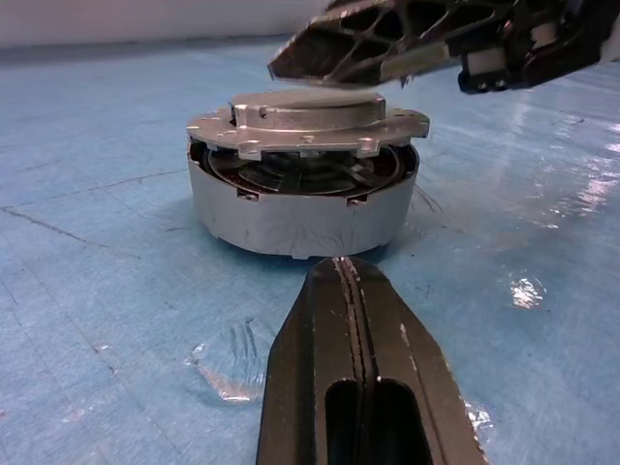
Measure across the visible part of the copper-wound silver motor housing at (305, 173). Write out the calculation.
Actual size: about 8.2 cm
Opposite edges: (190, 177), (417, 170)
Size in pixels = sqrt((417 - 190)^2 + (177 - 170)^2) = 227 px
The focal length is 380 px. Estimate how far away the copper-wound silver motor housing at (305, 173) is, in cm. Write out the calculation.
Distance = focal length * actual size / size in pixels = 380 * 8.2 / 227 = 13.7 cm
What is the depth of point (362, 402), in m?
0.061
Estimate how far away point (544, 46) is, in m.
0.118
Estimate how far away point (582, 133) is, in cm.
30.8
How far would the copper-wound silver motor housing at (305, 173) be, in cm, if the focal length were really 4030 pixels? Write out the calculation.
Distance = focal length * actual size / size in pixels = 4030 * 8.2 / 227 = 145.6 cm
